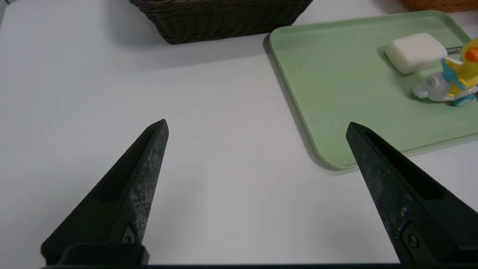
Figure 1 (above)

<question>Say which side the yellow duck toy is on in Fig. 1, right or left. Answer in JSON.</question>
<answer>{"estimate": "right"}</answer>
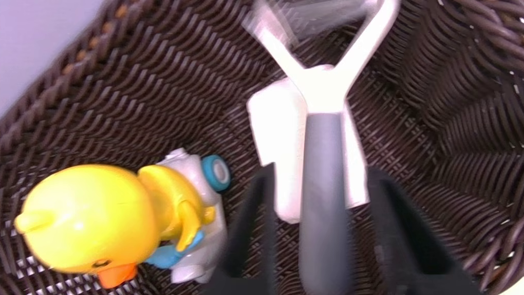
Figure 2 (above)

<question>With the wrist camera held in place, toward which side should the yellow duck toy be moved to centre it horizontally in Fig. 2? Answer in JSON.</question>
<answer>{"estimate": "right"}</answer>
